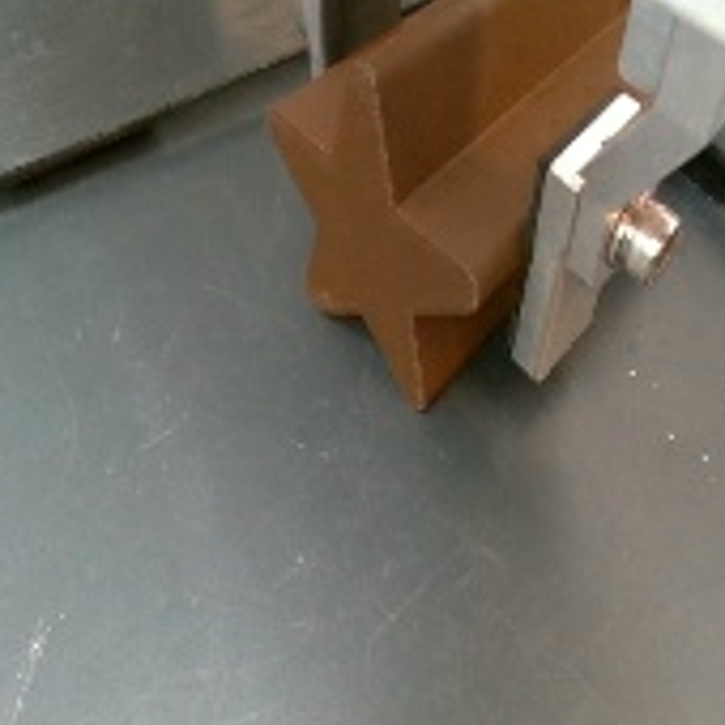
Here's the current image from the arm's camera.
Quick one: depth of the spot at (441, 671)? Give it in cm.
I'd say 11.0 cm.
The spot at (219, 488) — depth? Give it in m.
About 0.128 m.
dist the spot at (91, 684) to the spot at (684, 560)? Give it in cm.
Just about 10.4 cm.
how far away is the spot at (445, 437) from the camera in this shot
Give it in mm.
Close to 134 mm.
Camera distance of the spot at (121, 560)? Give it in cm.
About 12.1 cm.
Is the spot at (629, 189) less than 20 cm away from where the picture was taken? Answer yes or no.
Yes.
